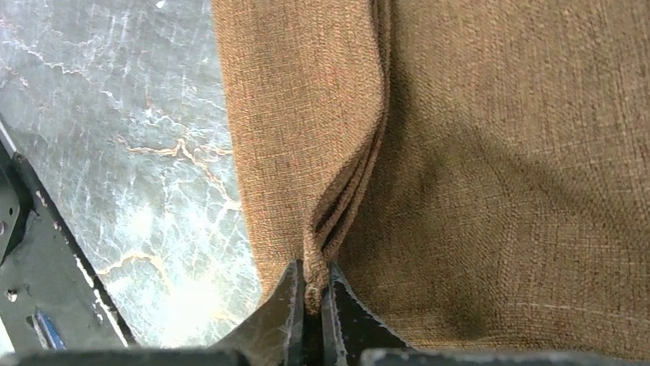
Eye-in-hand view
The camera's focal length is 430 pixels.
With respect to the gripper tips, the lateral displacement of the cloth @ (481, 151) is 0.048 metres right.
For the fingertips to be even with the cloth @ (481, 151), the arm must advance 0.012 metres.
